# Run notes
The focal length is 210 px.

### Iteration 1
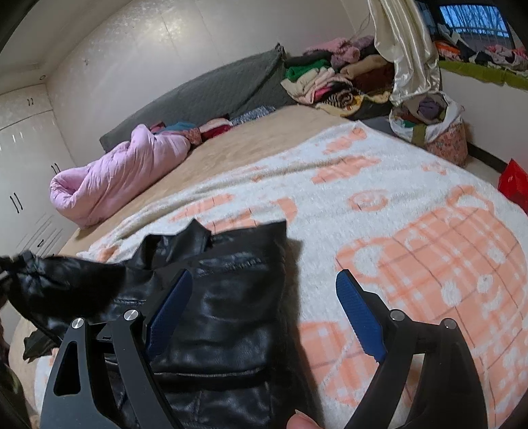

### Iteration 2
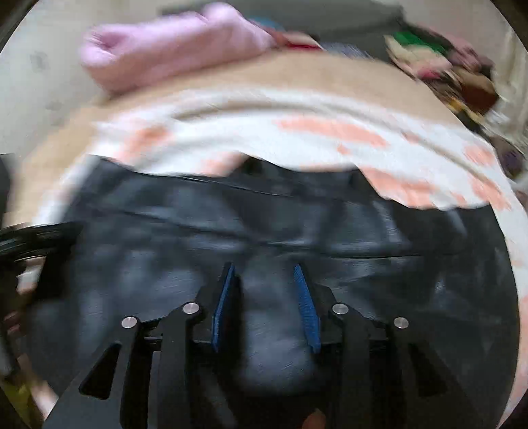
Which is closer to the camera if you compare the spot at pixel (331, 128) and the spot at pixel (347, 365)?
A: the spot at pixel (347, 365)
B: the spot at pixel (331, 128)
A
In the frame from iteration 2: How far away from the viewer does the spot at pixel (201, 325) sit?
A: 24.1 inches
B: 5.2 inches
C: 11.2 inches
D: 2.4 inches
D
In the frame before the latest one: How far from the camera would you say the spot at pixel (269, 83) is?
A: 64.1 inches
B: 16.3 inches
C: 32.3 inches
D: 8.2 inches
A
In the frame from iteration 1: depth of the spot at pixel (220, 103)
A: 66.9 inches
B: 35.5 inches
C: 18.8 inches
A
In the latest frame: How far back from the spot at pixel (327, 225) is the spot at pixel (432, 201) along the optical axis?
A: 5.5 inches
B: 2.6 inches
B
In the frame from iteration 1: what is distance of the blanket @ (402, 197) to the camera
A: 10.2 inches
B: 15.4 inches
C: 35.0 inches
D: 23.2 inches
A
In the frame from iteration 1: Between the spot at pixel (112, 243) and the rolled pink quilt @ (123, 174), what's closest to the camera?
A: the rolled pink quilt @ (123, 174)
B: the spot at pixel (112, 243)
B
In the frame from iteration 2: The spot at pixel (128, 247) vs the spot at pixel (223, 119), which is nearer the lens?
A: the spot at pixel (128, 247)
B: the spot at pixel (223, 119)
A
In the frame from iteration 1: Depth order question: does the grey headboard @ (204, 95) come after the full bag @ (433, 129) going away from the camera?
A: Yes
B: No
A
